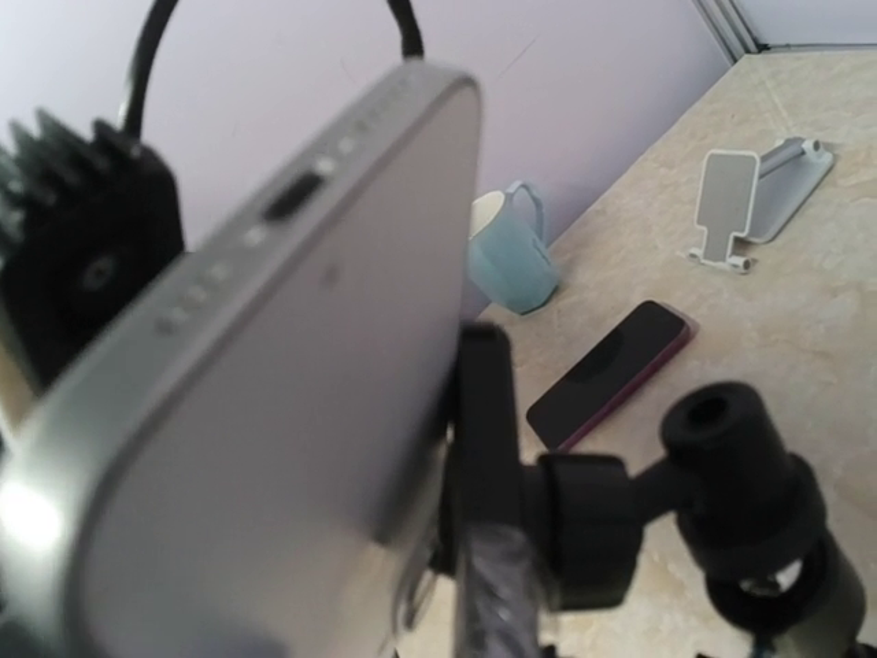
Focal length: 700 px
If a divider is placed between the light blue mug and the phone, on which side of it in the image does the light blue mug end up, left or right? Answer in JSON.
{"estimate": "left"}
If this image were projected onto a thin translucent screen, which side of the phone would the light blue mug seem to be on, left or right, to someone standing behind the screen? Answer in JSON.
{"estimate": "right"}
